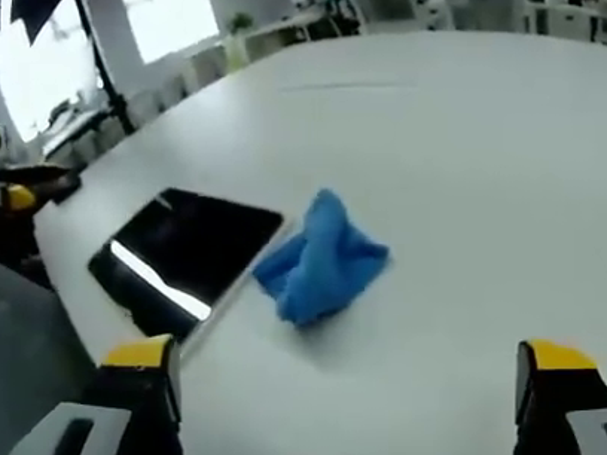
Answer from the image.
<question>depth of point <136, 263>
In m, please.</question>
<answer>Approximately 0.288 m.</answer>
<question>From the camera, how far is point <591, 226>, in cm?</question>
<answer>Close to 16.4 cm.</answer>
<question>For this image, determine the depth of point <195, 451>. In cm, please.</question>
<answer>Its depth is about 14.2 cm.</answer>
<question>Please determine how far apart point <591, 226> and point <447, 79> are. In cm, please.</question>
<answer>That's roughly 37.5 cm.</answer>
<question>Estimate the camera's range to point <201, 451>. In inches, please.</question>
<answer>It's about 5.6 in away.</answer>
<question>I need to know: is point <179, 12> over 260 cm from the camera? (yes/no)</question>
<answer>Yes</answer>
